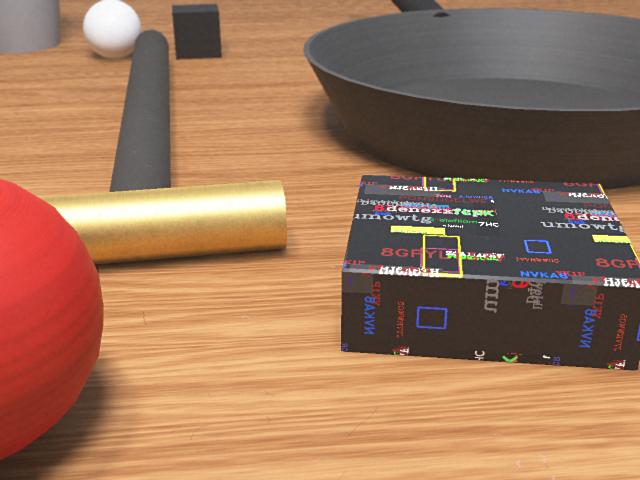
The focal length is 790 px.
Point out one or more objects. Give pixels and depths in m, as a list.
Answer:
- cube [196,31]: 0.590 m
- ball [111,29]: 0.574 m

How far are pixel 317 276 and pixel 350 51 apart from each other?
23.4 centimetres

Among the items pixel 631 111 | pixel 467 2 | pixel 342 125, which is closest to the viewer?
pixel 631 111

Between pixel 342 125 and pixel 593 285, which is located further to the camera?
pixel 342 125

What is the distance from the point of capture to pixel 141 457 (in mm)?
201

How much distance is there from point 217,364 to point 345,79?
0.572ft

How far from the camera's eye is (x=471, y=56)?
526mm

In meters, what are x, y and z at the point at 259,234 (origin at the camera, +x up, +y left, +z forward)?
(0.002, 0.023, 0.292)

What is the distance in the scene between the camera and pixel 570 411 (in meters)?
0.216

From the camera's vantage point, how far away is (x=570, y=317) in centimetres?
22.7

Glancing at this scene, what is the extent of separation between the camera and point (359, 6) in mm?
804

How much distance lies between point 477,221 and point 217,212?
0.094 m

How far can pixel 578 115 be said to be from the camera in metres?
0.319

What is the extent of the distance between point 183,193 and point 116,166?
0.056 m

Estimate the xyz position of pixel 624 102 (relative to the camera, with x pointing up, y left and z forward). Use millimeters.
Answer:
(83, -183, 472)

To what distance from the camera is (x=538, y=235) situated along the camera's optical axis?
24.9 centimetres

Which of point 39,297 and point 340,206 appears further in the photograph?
point 340,206

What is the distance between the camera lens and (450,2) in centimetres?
82.2
